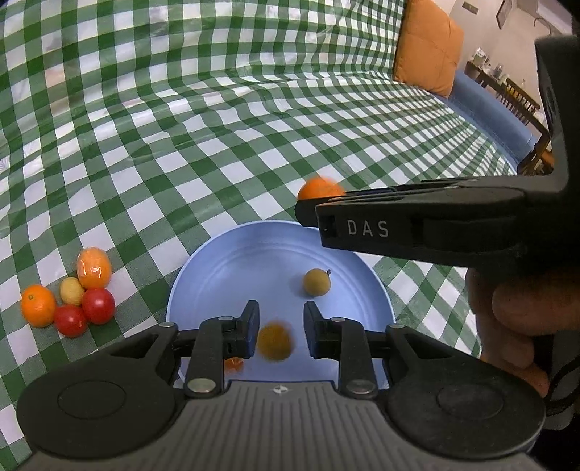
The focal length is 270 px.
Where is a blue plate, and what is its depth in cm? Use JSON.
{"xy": [232, 261], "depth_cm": 24.8}
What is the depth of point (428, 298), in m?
0.285
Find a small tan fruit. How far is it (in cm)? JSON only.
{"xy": [317, 282], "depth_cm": 24.1}
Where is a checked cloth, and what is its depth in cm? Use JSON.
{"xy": [181, 163], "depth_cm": 30.8}
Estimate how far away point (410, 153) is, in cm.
49.8
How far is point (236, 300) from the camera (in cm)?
23.1
